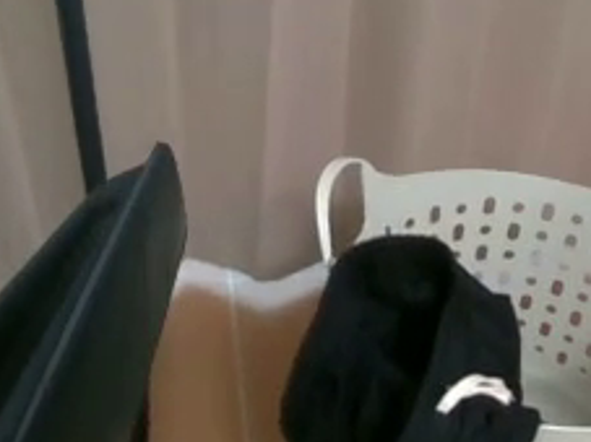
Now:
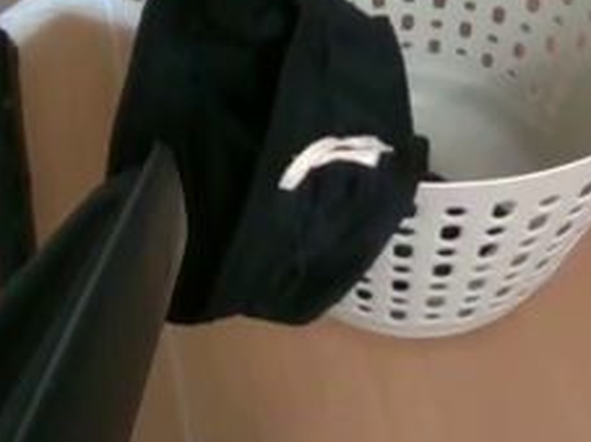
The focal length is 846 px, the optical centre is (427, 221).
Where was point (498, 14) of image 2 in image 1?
[575, 317]
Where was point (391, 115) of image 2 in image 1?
[512, 374]
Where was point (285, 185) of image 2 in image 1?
[441, 409]
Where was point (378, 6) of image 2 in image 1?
hidden
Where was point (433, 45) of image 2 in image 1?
hidden
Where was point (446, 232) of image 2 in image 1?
out of view
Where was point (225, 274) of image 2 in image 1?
out of view
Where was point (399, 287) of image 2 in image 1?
out of view
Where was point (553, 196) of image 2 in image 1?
out of view
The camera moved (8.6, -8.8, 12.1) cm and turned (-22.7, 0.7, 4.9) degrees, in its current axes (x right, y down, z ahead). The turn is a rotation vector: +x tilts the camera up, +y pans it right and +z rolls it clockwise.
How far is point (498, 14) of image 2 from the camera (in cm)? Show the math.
In image 1: (575, 317)
Lens distortion: small
With the camera's turn undone = (575, 317) rotated by (22.7, -0.7, -4.9) degrees = (563, -38)
Shift in x = 563 - 498 = 65 px
Pixels from centre = 563 - 427 = 136 px
Depth = (focal length · move right - pixels from centre · move ahead) / shift = (846 · 8.6 - 136 · 12.1) / 65 = (7275.6 - 1645.6) / 65 = 5630 / 65 = 86.6 cm
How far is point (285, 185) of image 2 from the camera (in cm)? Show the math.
In image 1: (441, 409)
Lens distortion: small
With the camera's turn undone = (441, 409) rotated by (22.7, -0.7, -4.9) degrees = (432, 68)
Shift in x = 432 - 285 = 147 px
Pixels from centre = 432 - 427 = 5 px
Depth = (focal length · move right - pixels from centre · move ahead) / shift = (846 · 8.6 - 5 · 12.1) / 147 = (7275.6 - 60.5) / 147 = 7215.1 / 147 = 49.1 cm
